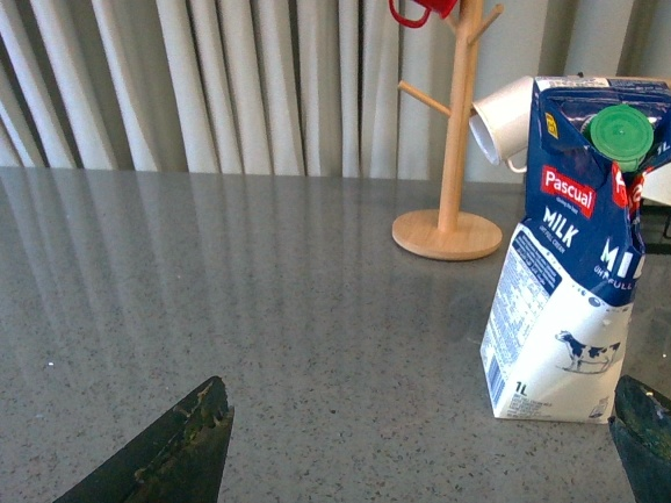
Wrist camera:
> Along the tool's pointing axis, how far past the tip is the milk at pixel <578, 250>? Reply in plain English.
Measured along the approach axis, the fingertips are short of the milk at pixel <578, 250> by 13.9 centimetres.
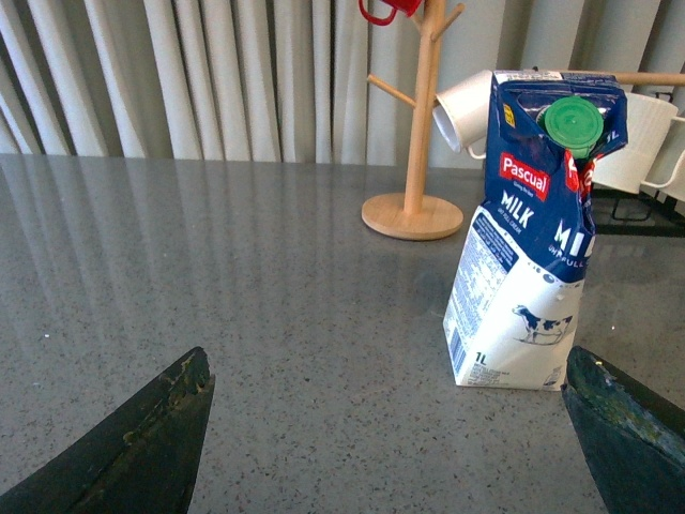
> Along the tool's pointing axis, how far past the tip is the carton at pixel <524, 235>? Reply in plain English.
Measured along the approach axis, the fingertips are short of the carton at pixel <524, 235> by 14.4 centimetres.
